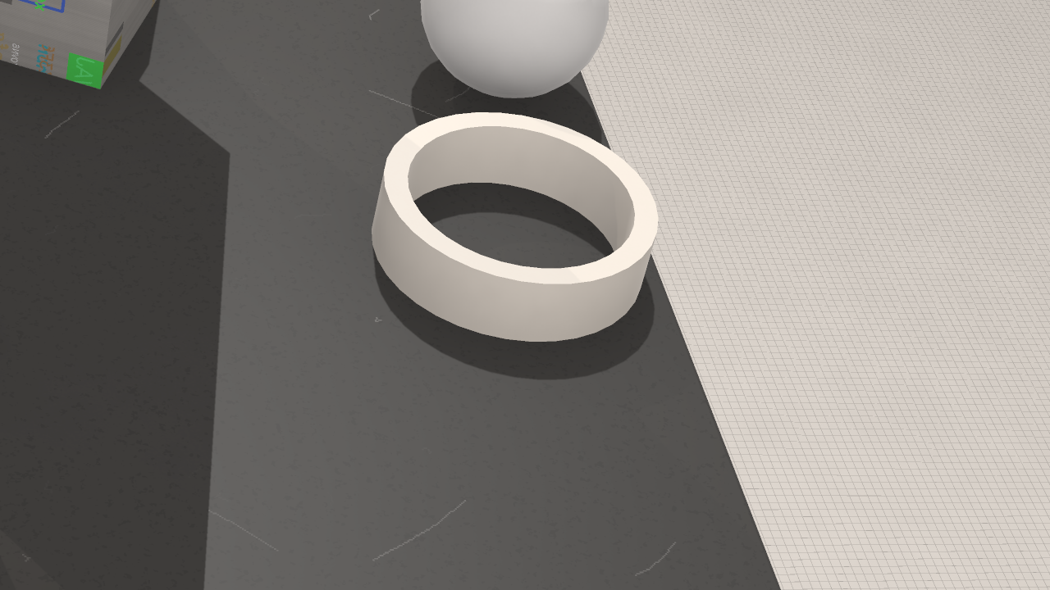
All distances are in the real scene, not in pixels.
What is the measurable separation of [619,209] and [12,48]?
21.4 cm

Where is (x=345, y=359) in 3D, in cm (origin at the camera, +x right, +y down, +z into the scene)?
(-5.6, 2.0, 87.2)

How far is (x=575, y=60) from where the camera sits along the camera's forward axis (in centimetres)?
97.5

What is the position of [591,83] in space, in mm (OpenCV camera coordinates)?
(63, -204, 2688)

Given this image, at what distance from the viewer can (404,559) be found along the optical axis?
0.808 m

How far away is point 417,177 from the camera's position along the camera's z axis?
93.7cm

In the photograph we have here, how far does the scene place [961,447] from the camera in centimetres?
236.9

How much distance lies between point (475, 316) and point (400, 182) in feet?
0.173

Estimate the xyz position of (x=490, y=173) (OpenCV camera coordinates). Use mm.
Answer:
(-12, -42, 958)

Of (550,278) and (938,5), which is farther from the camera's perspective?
(938,5)

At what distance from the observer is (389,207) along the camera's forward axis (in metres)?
0.901

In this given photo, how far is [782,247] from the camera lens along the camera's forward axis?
2.541m

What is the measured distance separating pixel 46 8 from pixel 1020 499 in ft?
5.010

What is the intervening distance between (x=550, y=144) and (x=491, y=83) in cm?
4.1

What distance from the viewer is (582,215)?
37.68 inches

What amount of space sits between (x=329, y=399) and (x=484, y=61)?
0.165 m

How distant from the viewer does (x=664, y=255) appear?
2496 millimetres

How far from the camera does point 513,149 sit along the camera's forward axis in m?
0.953

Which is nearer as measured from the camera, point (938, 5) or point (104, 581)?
point (104, 581)

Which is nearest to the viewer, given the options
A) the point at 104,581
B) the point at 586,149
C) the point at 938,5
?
the point at 104,581

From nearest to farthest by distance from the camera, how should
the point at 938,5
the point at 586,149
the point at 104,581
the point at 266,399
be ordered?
the point at 104,581 → the point at 266,399 → the point at 586,149 → the point at 938,5

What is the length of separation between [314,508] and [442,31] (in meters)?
0.220

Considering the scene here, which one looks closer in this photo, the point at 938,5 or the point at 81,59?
the point at 81,59
